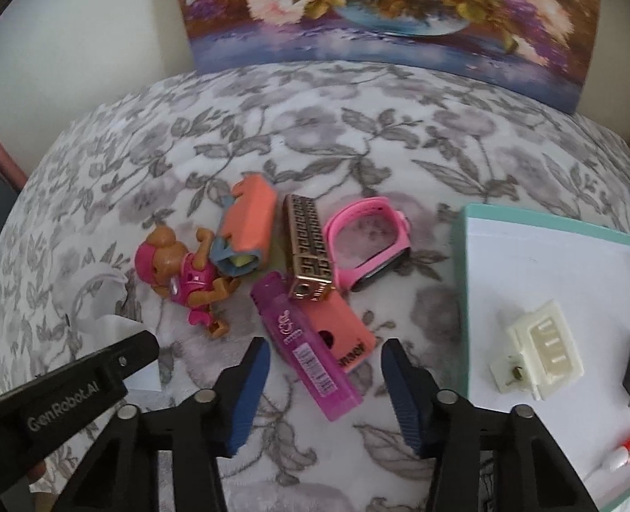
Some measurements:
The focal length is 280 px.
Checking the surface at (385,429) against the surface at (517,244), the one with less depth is the surface at (385,429).
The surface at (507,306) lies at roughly 14 centimeters from the camera.
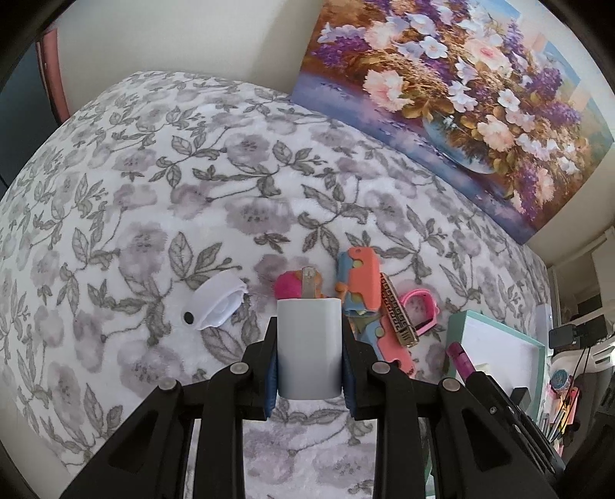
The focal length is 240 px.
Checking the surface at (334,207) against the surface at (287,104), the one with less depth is the surface at (334,207).
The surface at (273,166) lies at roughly 29 centimeters from the camera.
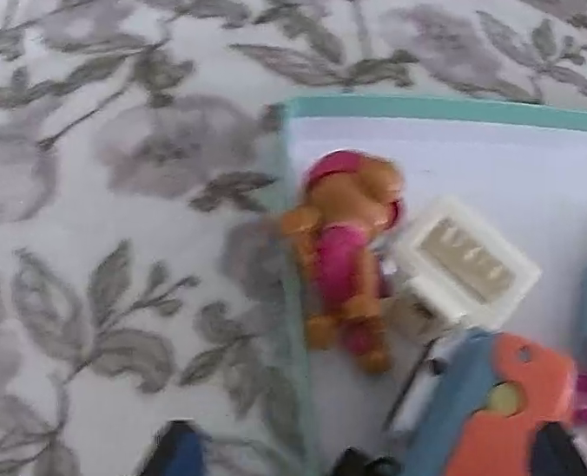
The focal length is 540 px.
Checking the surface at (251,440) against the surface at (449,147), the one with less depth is the surface at (251,440).
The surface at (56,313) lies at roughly 20 centimeters from the camera.
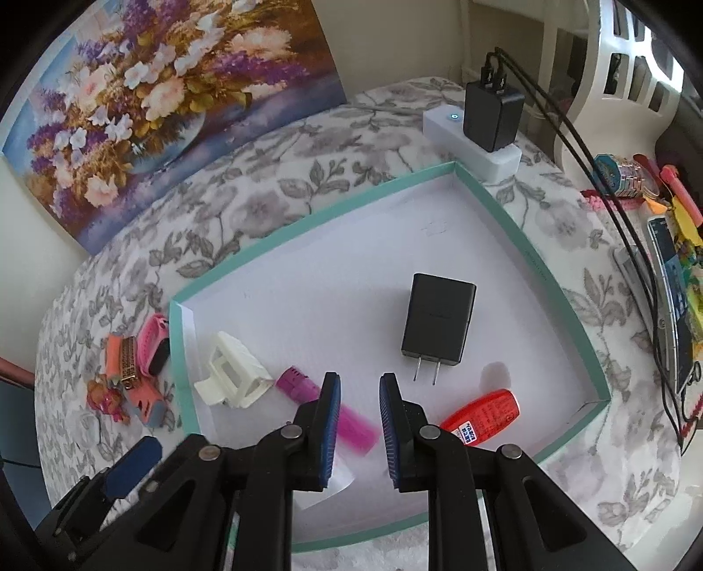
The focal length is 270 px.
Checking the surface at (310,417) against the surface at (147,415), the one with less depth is the surface at (310,417).
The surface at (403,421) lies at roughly 8 centimeters from the camera.
